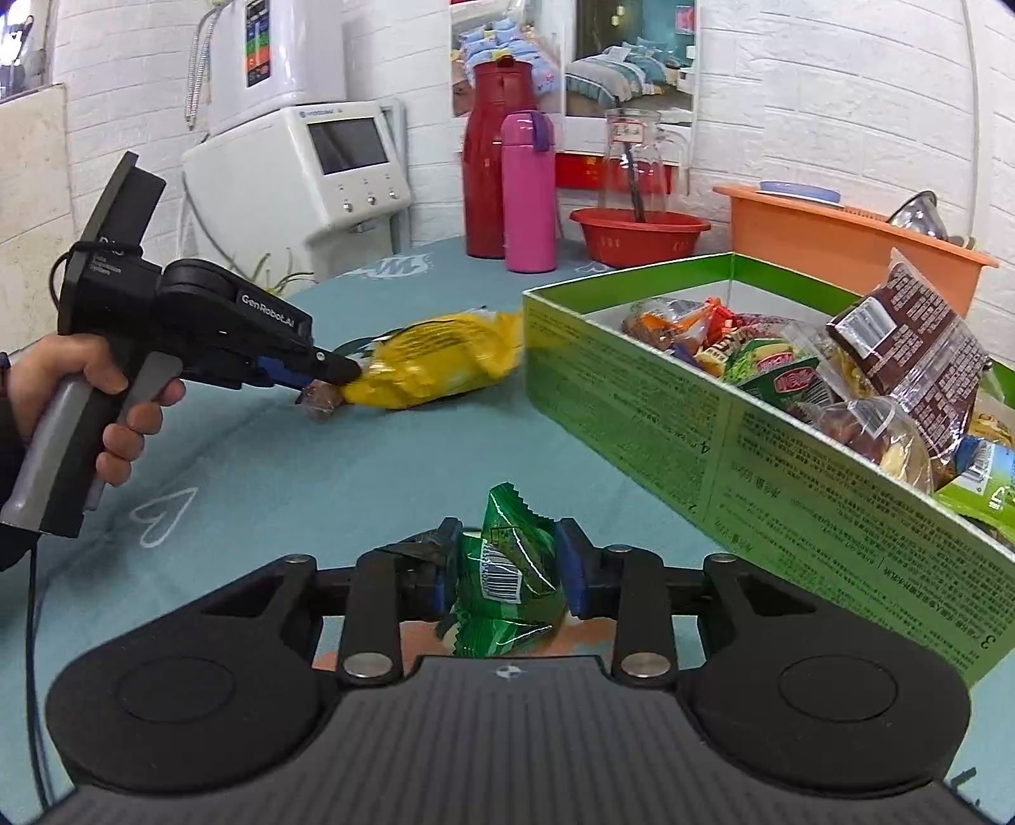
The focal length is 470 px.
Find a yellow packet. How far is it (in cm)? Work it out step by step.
Pixel: (442, 356)
Edges: (423, 322), (443, 397)
Size in pixels = sqrt((443 - 423)^2 + (397 - 322)^2) = 78 px
True size: about 4.5 cm
Depth = focal length * true size / size in pixels = 470 * 4.5 / 78 = 27.1 cm
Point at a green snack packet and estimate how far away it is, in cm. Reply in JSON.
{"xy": [509, 603], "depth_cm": 11.5}
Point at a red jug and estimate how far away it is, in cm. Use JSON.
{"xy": [505, 90], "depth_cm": 51.5}
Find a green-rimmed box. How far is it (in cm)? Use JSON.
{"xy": [787, 499], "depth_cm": 14.0}
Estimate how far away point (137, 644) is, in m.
0.047
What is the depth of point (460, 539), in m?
0.117
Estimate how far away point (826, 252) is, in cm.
33.8
